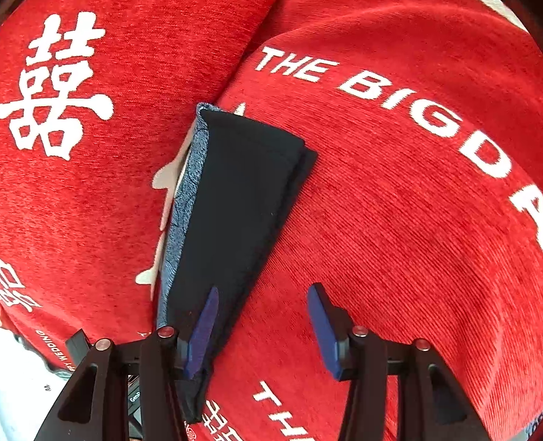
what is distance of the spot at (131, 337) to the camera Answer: 477 millimetres, roughly.
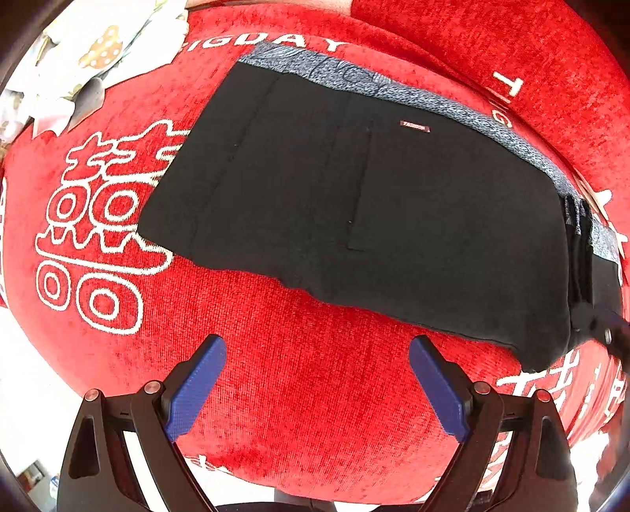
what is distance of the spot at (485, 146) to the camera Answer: 161 millimetres, roughly.
